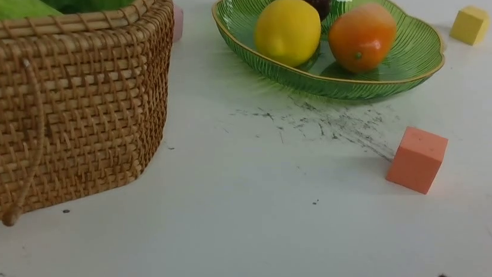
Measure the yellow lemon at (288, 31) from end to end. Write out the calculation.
Actual span ≈ 6.5 cm
Opposite edges: (276, 61), (301, 0)
Span in the image = √((301 − 276)² + (61 − 0)²) = 66 px
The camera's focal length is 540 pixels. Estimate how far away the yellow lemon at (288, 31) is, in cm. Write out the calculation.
Depth = focal length × actual span ÷ span in the image = 540 × 6.5 ÷ 66 = 53.2 cm
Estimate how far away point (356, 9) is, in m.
0.53
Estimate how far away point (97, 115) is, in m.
0.33
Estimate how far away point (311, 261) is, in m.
0.37
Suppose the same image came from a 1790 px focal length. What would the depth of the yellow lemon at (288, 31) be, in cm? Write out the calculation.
Depth = focal length × actual span ÷ span in the image = 1790 × 6.5 ÷ 66 = 176.3 cm
